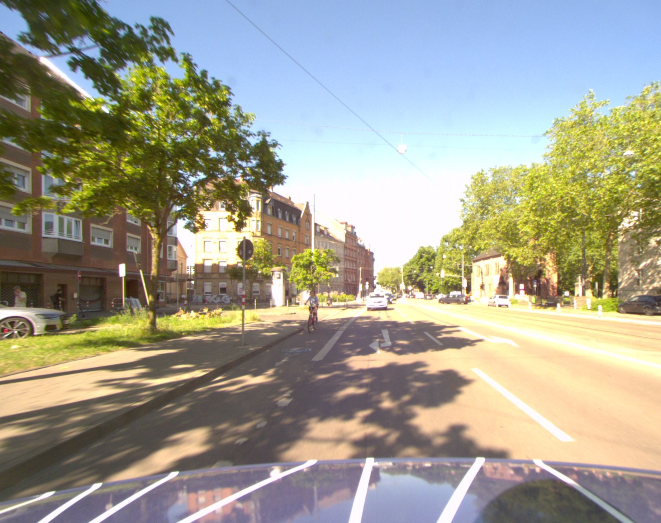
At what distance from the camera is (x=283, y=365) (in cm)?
768

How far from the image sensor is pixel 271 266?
38168 mm

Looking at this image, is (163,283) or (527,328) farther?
(163,283)

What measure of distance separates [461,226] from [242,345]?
145 ft

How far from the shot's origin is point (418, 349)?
344 inches

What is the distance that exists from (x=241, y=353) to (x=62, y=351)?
14.1 ft

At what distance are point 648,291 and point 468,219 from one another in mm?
22795

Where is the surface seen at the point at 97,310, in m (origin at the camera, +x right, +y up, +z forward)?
(-19.06, -4.25, 29.60)

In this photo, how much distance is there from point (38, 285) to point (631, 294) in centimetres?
5439

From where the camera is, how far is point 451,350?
8.18 metres

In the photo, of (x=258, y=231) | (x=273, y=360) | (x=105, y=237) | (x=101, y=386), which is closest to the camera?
(x=101, y=386)

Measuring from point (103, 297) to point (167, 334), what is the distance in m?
23.6

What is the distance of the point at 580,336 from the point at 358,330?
815 cm

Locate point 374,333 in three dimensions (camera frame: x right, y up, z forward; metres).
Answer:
(1.80, -2.84, 12.56)

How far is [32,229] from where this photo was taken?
81.0 feet

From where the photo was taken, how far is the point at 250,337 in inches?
459

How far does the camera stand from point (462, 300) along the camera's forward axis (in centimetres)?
4266

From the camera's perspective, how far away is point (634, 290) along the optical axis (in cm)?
3215

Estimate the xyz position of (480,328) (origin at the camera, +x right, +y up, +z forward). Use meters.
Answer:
(6.18, -2.73, 12.46)

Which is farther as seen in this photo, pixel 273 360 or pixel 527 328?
pixel 527 328

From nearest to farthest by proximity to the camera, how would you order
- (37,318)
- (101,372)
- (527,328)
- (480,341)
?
(101,372)
(480,341)
(37,318)
(527,328)

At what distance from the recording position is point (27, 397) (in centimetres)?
522

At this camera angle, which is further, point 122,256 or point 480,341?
point 122,256
